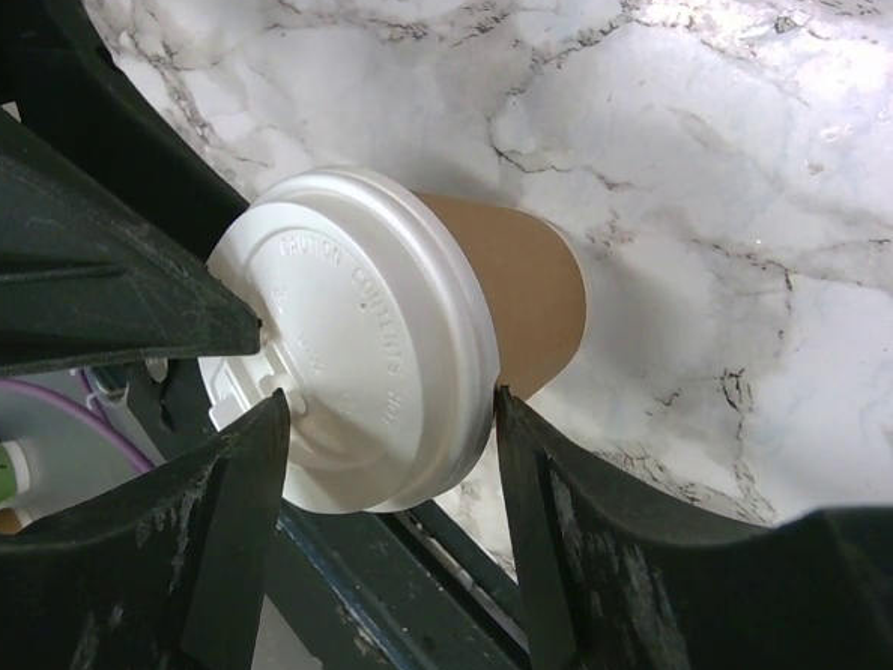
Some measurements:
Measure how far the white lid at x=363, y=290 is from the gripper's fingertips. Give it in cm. 3.7 centimetres.
